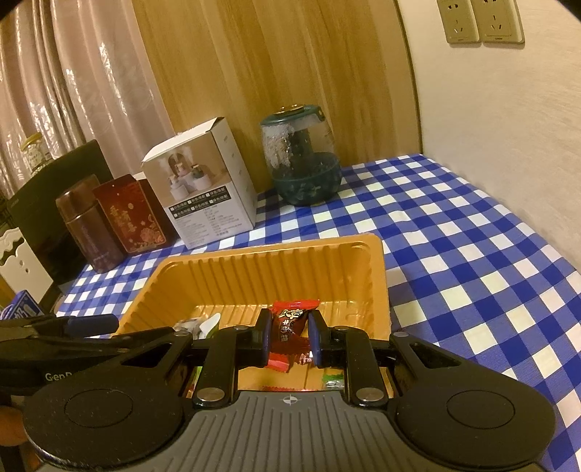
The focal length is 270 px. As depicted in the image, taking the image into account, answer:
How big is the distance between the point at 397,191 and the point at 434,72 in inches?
10.01

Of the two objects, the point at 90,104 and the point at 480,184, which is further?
the point at 90,104

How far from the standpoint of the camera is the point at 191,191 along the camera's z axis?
0.41 metres

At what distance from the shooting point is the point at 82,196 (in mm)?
418

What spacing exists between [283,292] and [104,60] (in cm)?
152.5

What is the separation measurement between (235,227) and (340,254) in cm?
24.3

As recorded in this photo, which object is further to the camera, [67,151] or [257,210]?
[67,151]

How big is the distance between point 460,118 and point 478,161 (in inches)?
3.21

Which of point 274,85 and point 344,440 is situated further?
point 274,85

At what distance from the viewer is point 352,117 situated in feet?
1.63

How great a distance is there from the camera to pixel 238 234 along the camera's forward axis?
0.46 metres

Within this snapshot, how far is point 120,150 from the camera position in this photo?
123.3cm

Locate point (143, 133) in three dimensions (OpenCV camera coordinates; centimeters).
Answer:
(-78.1, -62.7, 119.7)

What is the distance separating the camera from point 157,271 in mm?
319

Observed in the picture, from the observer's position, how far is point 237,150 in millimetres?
488

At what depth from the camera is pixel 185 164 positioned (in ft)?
1.25

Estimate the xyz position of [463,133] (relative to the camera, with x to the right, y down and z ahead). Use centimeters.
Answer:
(30.3, -20.7, 37.1)

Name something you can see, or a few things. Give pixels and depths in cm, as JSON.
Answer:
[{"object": "curtain", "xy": [84, 91], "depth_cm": 96.5}]
